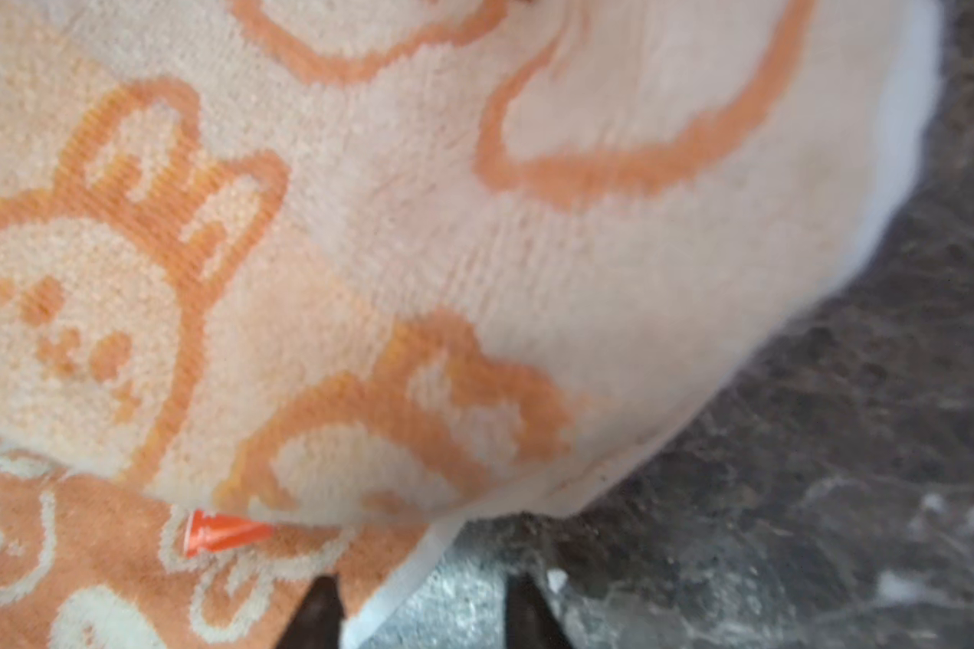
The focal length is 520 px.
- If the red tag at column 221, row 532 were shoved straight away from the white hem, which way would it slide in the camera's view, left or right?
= left
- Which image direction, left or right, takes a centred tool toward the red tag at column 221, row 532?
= left
